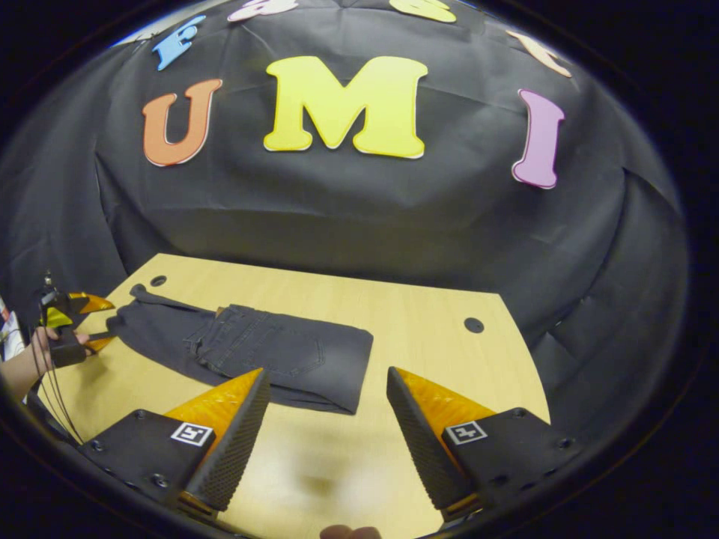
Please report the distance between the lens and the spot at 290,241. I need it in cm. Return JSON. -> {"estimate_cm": 60.2}
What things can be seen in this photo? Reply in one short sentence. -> A pair of dark folded pants lies on a light wooden table between grippers, with colourful letters on a black cloth backdrop.
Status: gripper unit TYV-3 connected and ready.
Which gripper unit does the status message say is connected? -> TYV-3
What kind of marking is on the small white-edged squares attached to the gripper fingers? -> Black-and-white fiducial tag patterns
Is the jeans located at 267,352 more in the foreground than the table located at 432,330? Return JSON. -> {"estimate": true}
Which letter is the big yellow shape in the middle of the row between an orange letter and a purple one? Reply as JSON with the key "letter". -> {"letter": "M"}
